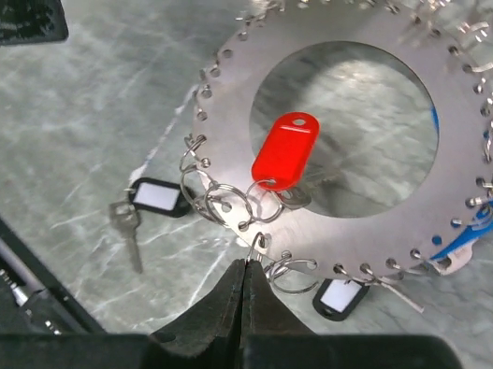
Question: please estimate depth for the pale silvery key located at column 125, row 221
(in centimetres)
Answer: 26cm

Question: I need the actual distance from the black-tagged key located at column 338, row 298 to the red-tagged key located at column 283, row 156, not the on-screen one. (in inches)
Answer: 3in

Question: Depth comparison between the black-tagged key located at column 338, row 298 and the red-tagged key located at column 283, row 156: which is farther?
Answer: the black-tagged key

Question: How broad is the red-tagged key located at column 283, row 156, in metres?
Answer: 0.02m

